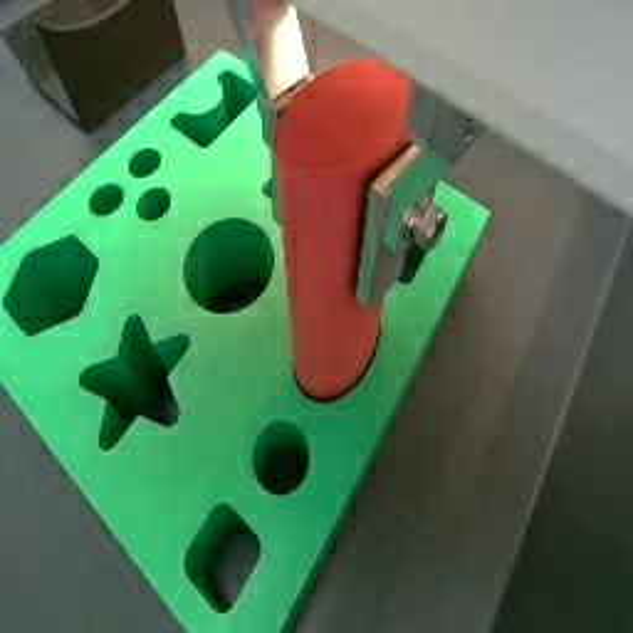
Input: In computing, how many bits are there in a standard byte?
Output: Eight bits
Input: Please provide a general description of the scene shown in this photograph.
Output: A robotic gripper with metal fingers is holding a smooth red peg at an opening in a green board. The board contains openings of various shapes and rests on a grey surface. A dark block with a curved recess is visible near the upper left corner.
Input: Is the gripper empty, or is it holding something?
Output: The gripper is closed around an object and is holding it.
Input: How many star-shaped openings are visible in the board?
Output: One
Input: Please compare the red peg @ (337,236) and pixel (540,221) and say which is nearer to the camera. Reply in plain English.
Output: Looks like the red peg @ (337,236).
